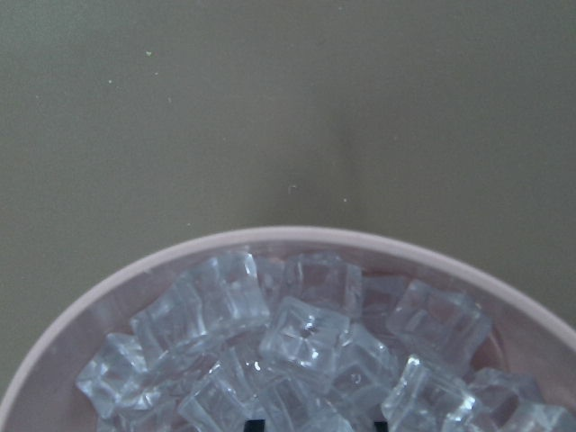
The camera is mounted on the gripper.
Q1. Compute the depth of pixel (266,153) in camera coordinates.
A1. Around 205 millimeters

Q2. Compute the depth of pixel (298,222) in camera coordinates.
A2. Around 205 millimeters

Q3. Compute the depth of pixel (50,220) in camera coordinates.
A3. Around 228 millimeters

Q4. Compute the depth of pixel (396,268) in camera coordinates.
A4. Around 148 millimeters

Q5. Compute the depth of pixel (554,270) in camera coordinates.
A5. Around 186 millimeters

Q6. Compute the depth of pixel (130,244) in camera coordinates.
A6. Around 221 millimeters

